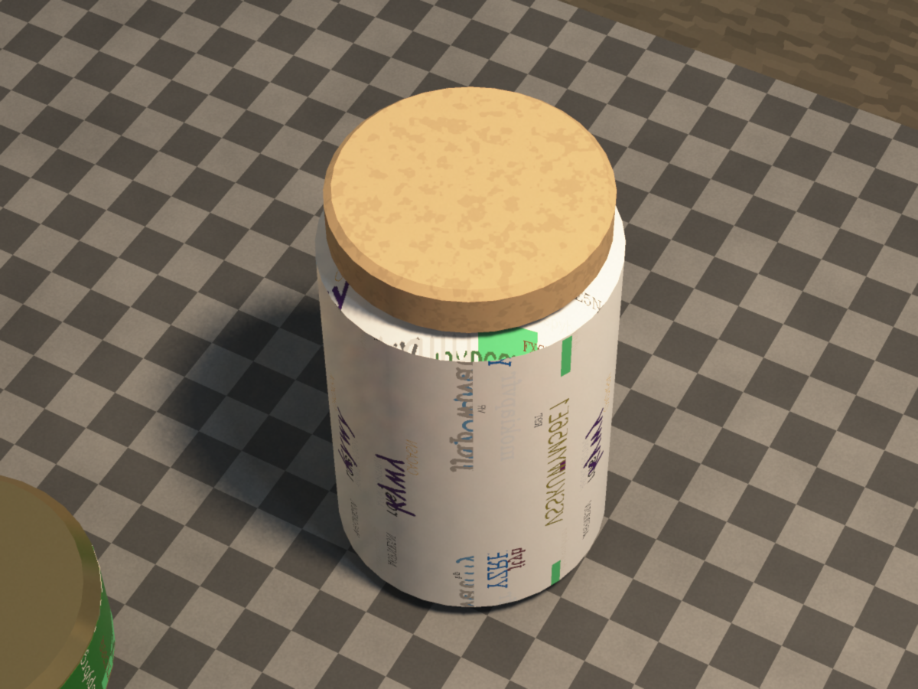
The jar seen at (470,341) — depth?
19.4in

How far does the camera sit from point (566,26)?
28.7in

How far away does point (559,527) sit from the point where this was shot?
22.1in

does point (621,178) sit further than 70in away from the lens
no

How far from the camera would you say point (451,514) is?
21.3in

